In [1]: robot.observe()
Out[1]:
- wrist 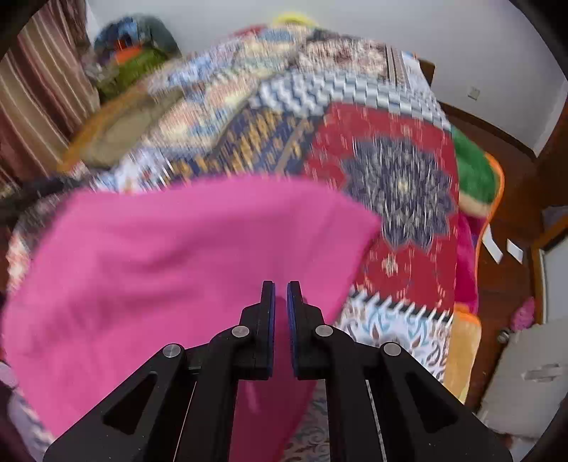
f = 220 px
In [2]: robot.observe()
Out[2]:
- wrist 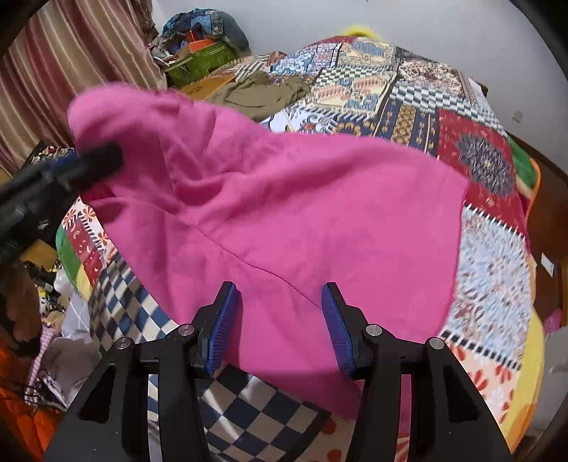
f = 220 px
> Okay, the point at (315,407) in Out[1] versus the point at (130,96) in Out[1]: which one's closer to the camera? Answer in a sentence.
The point at (315,407) in Out[1] sits closer.
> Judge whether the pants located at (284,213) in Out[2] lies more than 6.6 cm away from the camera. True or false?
True
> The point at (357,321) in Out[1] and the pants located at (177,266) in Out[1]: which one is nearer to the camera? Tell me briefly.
Going with the point at (357,321) in Out[1].
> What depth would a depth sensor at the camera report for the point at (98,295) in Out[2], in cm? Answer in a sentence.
Its depth is about 15.9 cm.
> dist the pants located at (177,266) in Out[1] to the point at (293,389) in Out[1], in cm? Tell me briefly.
Estimated: 12.2 cm.
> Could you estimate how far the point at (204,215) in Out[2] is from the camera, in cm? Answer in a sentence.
It's 13.6 cm away.
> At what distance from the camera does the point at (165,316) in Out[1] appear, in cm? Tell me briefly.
Close to 14.2 cm.
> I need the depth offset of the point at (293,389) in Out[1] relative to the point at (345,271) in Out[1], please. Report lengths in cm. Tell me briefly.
About -3.1 cm.
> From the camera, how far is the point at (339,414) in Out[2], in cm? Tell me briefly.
Somewhere near 8.3 cm.
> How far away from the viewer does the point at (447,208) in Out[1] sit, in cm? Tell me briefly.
16.0 cm.
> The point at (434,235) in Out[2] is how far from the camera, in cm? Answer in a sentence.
It's 13.1 cm away.
